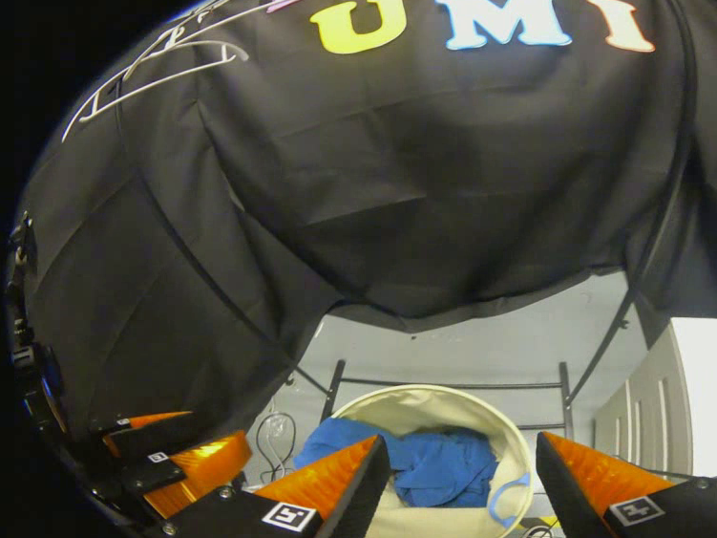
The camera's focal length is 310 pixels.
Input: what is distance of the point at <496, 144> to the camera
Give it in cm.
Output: It's 73.1 cm away.
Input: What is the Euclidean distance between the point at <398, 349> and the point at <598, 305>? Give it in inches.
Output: That's roughly 31.3 in.
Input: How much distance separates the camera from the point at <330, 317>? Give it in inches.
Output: Roughly 52.9 in.
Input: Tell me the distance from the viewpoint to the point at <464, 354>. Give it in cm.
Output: The camera is 97.5 cm from the point at <464, 354>.
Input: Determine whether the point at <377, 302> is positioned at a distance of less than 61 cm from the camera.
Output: nope
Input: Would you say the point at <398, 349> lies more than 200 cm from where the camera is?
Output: nope
